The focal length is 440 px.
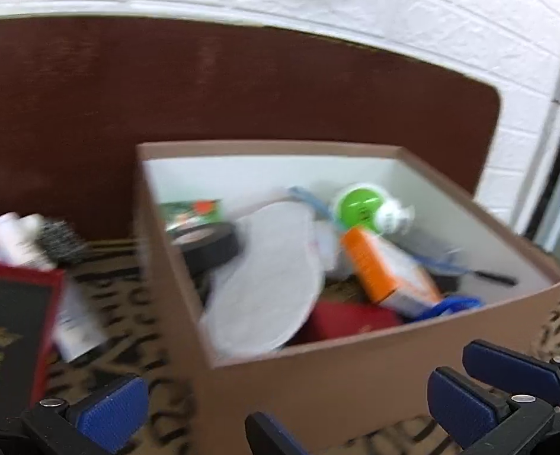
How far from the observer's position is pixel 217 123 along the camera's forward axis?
0.418 meters

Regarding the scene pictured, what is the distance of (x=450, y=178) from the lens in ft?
1.868

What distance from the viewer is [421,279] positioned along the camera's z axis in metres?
0.381

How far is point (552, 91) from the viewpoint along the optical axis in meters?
0.648

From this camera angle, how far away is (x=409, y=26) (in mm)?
484

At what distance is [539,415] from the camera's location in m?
0.081

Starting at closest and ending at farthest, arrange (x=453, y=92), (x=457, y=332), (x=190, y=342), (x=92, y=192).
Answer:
(x=190, y=342) < (x=457, y=332) < (x=92, y=192) < (x=453, y=92)

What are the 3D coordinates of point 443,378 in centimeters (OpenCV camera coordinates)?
(5.0, 4.5, 12.2)

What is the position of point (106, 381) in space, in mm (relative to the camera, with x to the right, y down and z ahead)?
(-128, 110, 294)

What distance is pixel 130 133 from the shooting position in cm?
38.9

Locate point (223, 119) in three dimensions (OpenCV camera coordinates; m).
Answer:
(-0.054, -0.105, 0.418)

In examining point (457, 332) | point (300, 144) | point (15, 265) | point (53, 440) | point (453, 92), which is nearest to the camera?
point (53, 440)

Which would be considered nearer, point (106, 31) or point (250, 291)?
point (250, 291)

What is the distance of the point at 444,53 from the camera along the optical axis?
0.523 metres

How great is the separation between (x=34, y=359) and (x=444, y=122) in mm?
506

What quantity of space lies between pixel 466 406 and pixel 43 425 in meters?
0.106

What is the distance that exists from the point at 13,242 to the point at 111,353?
0.121m

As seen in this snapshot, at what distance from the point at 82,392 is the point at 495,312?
0.290m

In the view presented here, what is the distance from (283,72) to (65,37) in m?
0.208

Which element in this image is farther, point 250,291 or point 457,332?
point 250,291

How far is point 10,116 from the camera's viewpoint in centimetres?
33.4

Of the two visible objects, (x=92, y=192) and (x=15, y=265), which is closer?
(x=15, y=265)

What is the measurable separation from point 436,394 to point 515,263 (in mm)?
283
